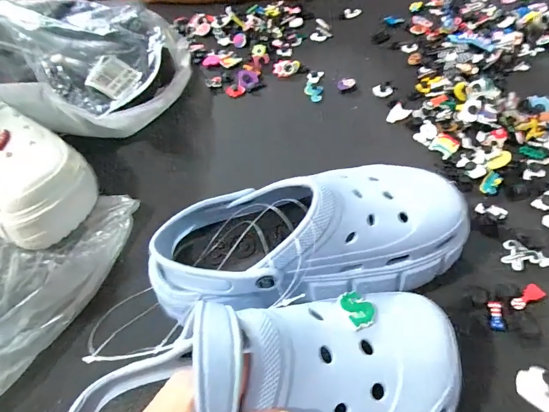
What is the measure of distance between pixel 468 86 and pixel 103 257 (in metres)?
0.478

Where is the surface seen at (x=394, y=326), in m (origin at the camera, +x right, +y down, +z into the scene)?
(0.075, 0.075, 0.222)

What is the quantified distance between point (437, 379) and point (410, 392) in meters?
0.019

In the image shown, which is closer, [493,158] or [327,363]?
[327,363]

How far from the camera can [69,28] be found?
43.3 cm

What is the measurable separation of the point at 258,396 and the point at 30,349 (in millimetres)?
241

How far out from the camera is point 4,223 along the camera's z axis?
35.5 cm

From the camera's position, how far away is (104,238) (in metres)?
0.390

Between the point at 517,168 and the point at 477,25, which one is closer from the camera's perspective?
the point at 517,168

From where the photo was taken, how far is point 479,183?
0.375 m

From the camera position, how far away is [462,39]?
51.3 centimetres

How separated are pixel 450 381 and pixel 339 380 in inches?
2.76

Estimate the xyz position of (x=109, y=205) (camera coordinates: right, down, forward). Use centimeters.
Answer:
(-18.6, -0.1, 41.3)

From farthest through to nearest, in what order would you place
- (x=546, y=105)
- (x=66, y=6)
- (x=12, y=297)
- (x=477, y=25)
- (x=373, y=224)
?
(x=477, y=25) > (x=66, y=6) > (x=546, y=105) > (x=12, y=297) > (x=373, y=224)

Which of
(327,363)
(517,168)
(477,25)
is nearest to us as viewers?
(327,363)

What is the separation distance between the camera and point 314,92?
0.510 m

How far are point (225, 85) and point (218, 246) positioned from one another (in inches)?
12.64

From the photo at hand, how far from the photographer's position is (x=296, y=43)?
0.597 meters

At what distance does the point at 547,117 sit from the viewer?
1.368 ft

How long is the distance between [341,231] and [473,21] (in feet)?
1.710

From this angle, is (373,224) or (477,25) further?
(477,25)

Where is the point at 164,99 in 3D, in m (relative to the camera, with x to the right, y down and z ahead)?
(-0.141, -0.136, 0.467)

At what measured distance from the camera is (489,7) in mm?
589
